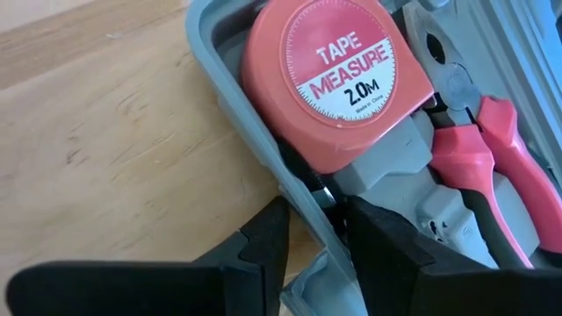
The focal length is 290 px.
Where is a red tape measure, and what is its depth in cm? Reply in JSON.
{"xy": [338, 88], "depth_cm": 8.6}
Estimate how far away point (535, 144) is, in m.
0.154
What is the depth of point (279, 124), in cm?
8.4
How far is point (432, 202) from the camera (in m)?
0.116
